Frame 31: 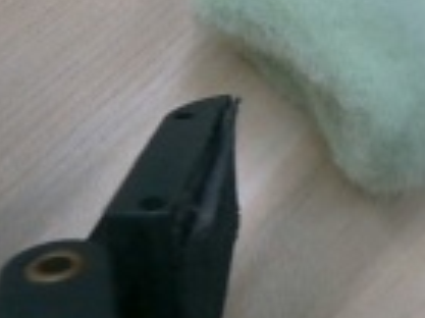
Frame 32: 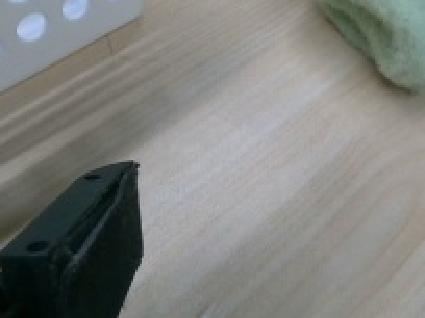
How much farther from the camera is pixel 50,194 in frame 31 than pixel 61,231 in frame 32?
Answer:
0.068 meters.
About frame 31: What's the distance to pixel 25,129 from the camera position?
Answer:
0.144 meters.
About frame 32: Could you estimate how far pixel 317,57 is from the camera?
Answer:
0.175 meters.
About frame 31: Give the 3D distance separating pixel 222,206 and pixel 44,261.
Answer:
0.026 meters.
